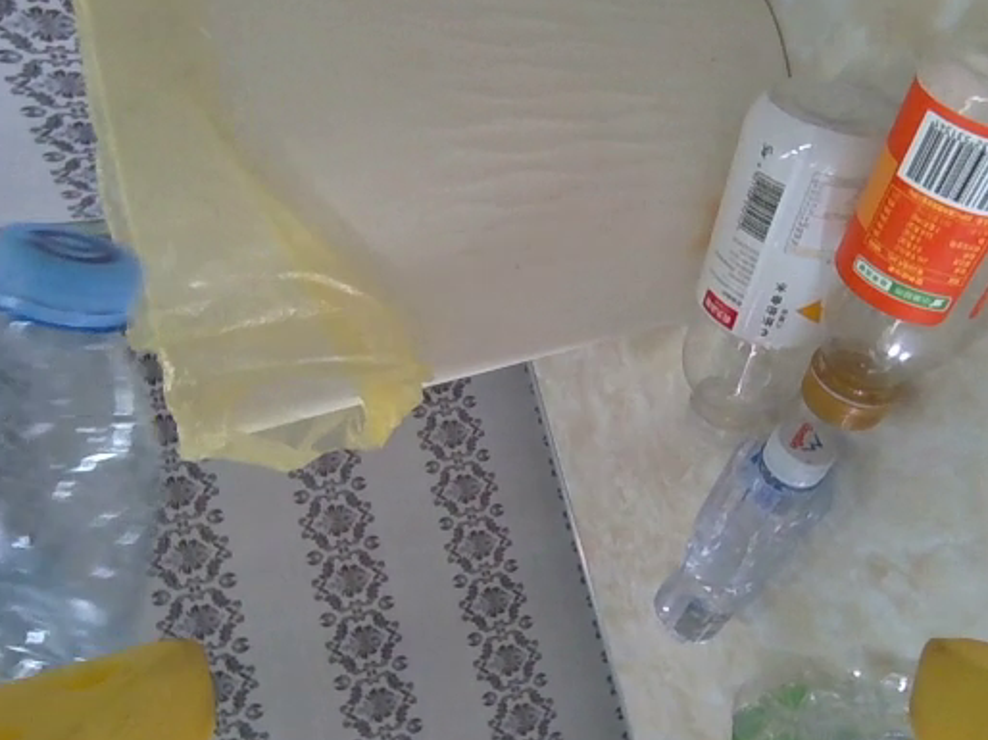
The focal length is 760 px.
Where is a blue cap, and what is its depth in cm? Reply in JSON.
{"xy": [60, 277], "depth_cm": 17.2}
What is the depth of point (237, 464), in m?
0.718
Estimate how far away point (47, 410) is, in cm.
18.9
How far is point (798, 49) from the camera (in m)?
0.365
